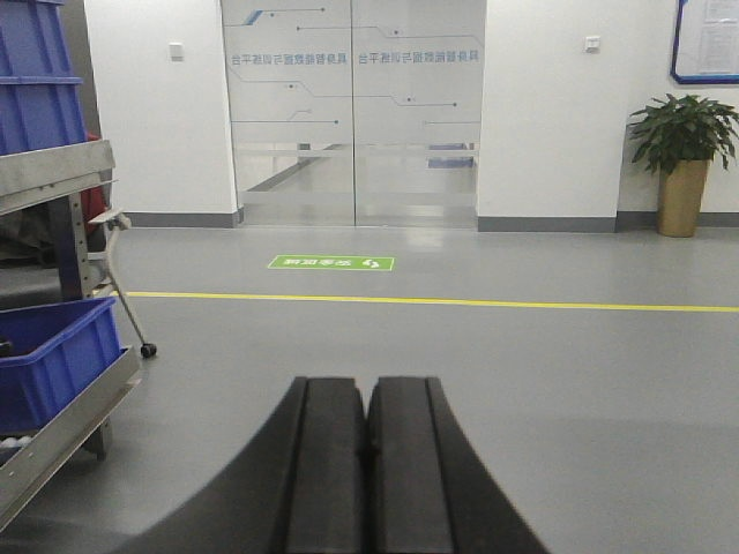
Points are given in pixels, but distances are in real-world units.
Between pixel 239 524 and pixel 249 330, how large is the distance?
2422 millimetres

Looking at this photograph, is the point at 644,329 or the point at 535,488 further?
the point at 644,329

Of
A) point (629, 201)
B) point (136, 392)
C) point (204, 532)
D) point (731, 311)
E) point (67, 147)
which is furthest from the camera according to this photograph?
point (629, 201)

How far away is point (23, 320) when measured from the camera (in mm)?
1419

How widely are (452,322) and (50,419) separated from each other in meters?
1.65

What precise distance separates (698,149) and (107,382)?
11.852 ft

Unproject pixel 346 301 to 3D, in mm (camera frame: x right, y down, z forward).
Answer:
(-26, 257, 2739)

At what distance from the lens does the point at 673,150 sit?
3.61 m

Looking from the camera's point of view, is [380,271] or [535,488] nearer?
[535,488]

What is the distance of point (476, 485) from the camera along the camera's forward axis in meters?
0.09

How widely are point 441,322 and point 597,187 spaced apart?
6.584 ft

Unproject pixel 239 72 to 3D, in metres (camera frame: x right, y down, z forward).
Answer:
(-0.781, -1.224, 3.988)

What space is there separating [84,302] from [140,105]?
2.97 metres

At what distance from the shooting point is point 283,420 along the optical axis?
3.98 inches

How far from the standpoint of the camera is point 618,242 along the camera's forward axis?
11.750 ft

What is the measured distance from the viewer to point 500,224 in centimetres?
399.7

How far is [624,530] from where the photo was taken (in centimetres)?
130.9

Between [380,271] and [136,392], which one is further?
[380,271]

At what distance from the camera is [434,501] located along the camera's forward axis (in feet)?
0.27

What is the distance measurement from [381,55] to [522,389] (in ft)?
8.69

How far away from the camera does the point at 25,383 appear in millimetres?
1179

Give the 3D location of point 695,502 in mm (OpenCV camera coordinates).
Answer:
(835, 620, 1389)

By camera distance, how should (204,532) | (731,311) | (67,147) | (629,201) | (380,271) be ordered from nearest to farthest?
(204,532), (67,147), (731,311), (380,271), (629,201)
